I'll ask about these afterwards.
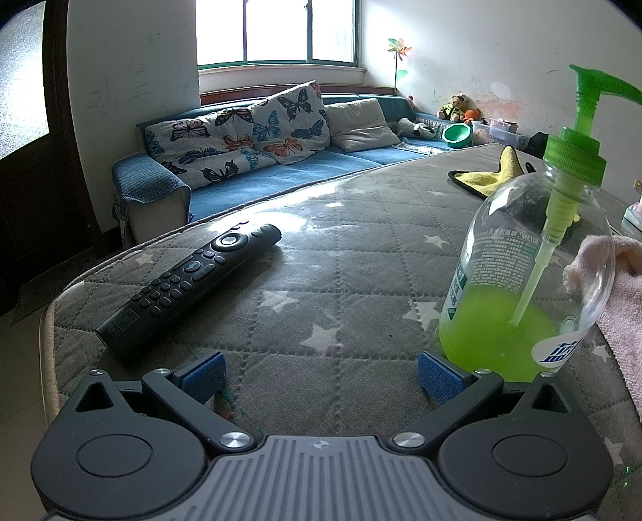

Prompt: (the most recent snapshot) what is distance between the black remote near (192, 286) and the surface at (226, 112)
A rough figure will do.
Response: 161 centimetres.

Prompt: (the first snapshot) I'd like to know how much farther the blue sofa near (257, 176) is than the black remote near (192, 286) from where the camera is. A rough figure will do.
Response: 118 centimetres.

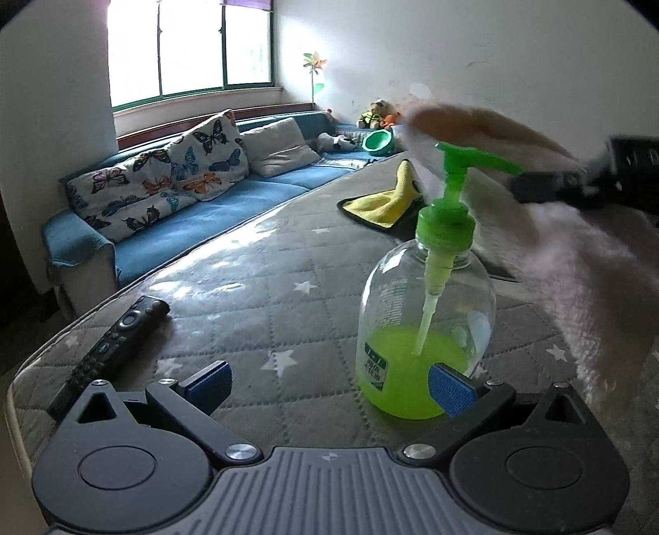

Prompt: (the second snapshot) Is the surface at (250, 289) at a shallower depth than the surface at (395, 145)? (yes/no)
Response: Yes.

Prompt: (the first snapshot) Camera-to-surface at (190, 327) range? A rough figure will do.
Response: 19 centimetres.

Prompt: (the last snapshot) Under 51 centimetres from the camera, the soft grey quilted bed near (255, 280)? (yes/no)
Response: Yes.

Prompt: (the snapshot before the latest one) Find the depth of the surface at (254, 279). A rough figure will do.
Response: 23 centimetres.

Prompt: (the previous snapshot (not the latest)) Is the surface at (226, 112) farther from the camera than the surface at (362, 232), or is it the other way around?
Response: The surface at (226, 112).

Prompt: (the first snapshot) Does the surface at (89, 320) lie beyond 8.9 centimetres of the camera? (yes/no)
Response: Yes.

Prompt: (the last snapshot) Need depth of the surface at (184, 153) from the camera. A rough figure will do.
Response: 145 centimetres.

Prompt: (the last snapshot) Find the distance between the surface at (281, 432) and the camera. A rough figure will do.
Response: 18 centimetres.

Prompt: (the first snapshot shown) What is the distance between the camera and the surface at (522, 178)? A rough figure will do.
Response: 12 centimetres.

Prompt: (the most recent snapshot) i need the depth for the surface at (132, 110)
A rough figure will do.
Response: 164 centimetres.

